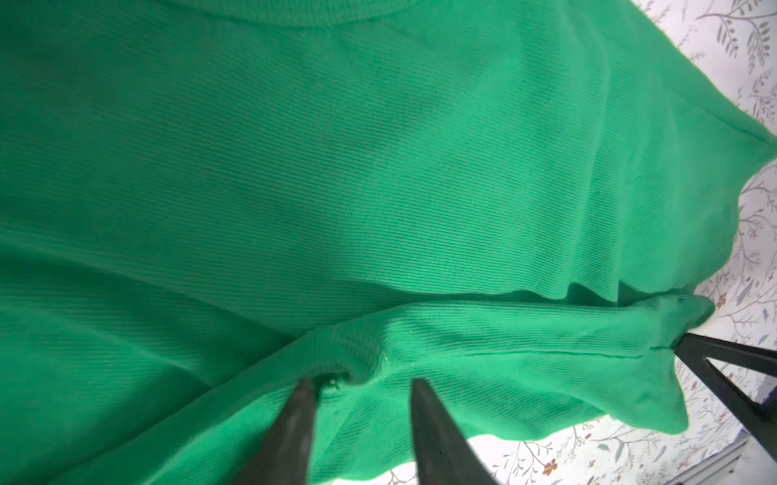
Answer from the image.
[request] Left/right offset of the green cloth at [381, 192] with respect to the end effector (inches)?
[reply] right by 0.3 in
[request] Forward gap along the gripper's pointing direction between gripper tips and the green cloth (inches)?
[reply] 2.0 in
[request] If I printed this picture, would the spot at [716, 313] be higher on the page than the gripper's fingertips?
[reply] yes
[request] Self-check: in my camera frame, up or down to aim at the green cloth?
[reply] up
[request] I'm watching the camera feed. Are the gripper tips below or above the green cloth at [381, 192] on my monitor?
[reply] below
